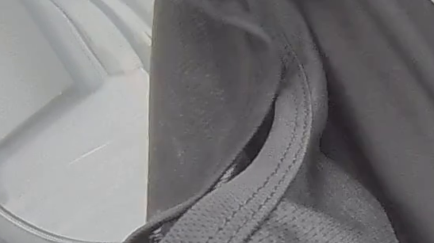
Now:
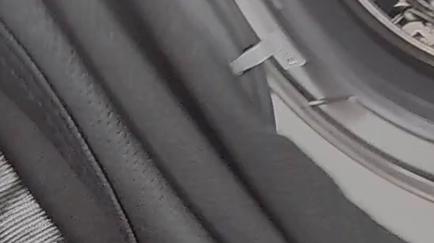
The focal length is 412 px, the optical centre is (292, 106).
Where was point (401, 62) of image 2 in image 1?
out of view
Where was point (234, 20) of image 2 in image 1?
out of view
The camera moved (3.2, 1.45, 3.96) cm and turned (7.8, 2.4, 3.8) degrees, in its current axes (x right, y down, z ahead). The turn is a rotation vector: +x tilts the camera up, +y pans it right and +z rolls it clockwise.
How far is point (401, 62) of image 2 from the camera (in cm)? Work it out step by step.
Match in image 1: out of view, so can't triangulate
Depth ~ 33.2 cm
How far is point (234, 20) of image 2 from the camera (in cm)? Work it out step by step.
Match in image 1: out of view, so can't triangulate
Depth ~ 32.3 cm
